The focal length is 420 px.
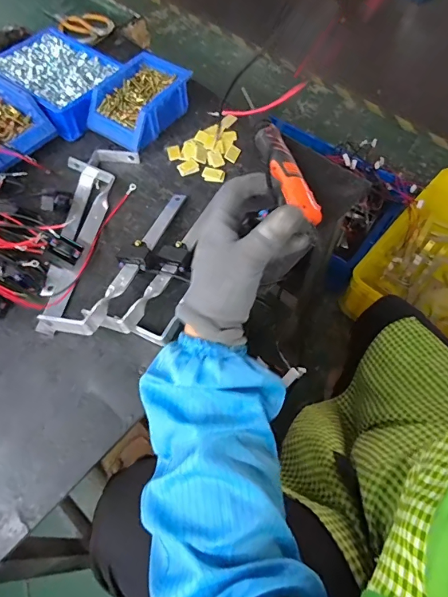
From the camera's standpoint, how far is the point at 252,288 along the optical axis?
13.37 inches

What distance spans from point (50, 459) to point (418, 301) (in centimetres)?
122.1

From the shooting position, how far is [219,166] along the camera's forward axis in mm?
627

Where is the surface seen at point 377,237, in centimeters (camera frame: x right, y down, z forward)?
(47.0, -19.4, 123.3)

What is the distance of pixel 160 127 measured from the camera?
650 mm

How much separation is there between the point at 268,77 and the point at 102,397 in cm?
194.0

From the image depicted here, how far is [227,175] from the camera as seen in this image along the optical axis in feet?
2.049

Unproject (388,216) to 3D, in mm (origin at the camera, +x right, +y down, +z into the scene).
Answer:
(519, -266, 1267)

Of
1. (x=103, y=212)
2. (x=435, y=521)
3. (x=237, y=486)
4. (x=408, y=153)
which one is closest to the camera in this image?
(x=435, y=521)

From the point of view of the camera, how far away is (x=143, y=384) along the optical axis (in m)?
0.364

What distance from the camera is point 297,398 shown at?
1.180 meters

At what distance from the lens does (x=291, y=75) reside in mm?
1965

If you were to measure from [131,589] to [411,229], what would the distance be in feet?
4.137

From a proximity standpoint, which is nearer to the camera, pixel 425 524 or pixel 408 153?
pixel 425 524

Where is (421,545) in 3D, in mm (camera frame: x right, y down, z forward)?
(111, 135, 247)

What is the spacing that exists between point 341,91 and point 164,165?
1.617 meters

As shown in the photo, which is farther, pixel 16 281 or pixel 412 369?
pixel 412 369

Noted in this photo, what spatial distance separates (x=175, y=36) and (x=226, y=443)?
248.0 cm

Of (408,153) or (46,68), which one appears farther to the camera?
(408,153)

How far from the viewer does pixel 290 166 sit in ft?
1.878

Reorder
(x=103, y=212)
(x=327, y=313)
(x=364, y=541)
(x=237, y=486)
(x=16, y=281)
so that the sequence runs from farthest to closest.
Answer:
(x=327, y=313) → (x=103, y=212) → (x=16, y=281) → (x=364, y=541) → (x=237, y=486)

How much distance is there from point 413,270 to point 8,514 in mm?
1327

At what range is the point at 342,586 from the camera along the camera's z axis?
412 millimetres
